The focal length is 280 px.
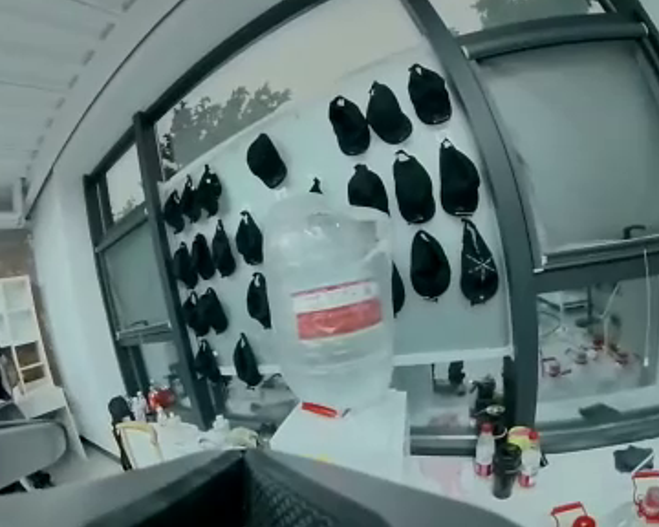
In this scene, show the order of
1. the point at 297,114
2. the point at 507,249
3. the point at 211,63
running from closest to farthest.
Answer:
1. the point at 507,249
2. the point at 297,114
3. the point at 211,63

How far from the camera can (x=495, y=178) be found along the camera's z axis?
0.913 m

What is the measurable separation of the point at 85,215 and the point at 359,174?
2255 mm

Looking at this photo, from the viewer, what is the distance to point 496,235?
0.972m

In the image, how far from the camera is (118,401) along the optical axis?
149.7cm

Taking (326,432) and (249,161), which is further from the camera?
(249,161)

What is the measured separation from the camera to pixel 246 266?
4.454 feet

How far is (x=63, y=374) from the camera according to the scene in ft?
5.801

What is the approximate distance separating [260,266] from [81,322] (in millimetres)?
1602

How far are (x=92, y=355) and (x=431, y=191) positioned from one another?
2422mm

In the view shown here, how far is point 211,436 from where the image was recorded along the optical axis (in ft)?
4.308

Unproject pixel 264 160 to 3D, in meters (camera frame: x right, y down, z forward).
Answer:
(-0.277, -0.477, 1.227)

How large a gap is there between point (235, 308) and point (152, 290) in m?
0.679

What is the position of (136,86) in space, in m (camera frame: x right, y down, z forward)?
(-1.082, -1.153, 1.326)

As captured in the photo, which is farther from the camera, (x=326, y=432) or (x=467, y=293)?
(x=467, y=293)

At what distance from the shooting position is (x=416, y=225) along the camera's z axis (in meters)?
1.089

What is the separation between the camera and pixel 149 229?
1551mm

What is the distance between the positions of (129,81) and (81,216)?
4.088ft

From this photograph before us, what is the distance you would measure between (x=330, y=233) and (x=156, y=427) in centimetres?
186.8

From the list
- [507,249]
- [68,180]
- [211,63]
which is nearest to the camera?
[507,249]

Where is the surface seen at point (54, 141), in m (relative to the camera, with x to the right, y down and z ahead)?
(-2.076, -1.122, 1.481)

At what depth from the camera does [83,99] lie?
1.298 m
